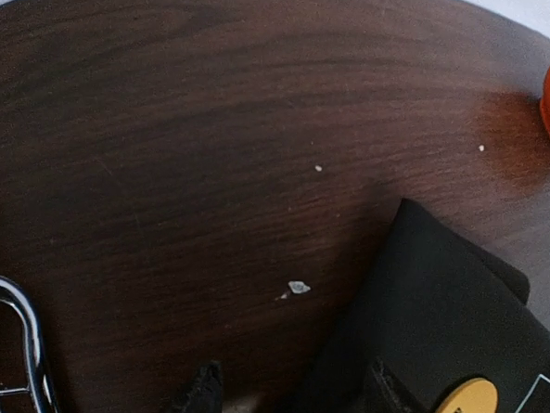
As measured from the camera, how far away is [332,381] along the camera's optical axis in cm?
9.9

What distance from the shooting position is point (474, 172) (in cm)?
14.9

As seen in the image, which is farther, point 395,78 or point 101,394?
point 395,78

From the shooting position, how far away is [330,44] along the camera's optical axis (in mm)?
140

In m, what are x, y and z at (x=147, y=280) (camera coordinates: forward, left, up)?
(0.100, 0.045, -0.025)

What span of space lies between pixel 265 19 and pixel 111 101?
81 millimetres

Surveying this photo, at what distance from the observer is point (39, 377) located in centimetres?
7.5

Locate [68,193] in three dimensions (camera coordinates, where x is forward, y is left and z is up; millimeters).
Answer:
(99, 77, 6)

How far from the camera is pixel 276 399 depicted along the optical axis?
0.336ft

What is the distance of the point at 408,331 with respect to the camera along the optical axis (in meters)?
0.105

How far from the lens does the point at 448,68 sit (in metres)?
0.162

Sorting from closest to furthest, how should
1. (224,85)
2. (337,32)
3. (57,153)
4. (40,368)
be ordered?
(40,368), (57,153), (224,85), (337,32)

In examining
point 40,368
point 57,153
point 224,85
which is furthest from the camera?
point 224,85

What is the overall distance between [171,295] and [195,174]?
0.146ft

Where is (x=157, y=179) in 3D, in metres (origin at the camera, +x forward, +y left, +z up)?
(0.108, 0.043, 0.010)

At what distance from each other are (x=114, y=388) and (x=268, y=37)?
160 millimetres

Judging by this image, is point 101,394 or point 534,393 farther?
point 534,393

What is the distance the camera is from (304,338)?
11.0cm

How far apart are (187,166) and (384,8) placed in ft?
0.502

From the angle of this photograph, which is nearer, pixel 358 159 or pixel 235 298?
pixel 235 298

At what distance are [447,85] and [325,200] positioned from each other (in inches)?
4.49

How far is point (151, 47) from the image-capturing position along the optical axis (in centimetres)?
11.7

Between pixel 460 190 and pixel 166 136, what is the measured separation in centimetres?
14.3
